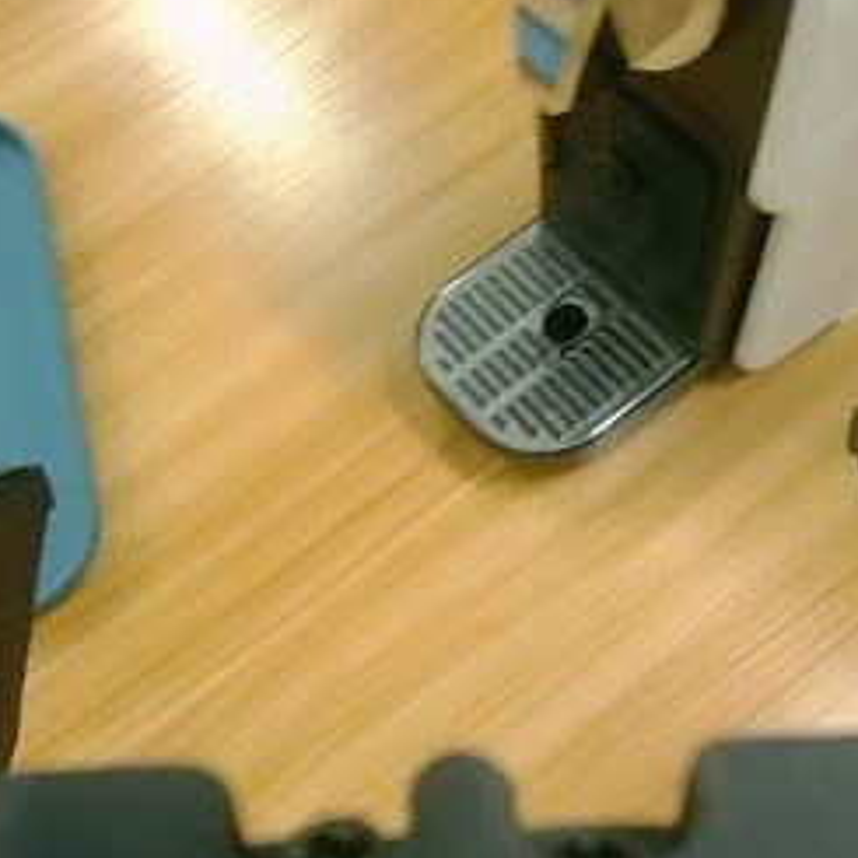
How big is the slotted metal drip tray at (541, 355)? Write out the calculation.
Actual size ≈ 7.4 cm
Edges: (471, 426), (610, 287)
Size in the image = √((610 - 471)² + (426 - 287)²) = 197 px
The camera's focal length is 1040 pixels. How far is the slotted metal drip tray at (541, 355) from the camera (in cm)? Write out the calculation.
Distance = focal length × actual size / size in the image = 1040 × 7.4 / 197 = 39.1 cm
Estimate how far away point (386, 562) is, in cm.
37.1
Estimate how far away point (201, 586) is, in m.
0.374
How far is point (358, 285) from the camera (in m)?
0.417
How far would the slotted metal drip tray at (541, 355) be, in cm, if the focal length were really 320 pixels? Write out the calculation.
Distance = focal length × actual size / size in the image = 320 × 7.4 / 197 = 12.0 cm
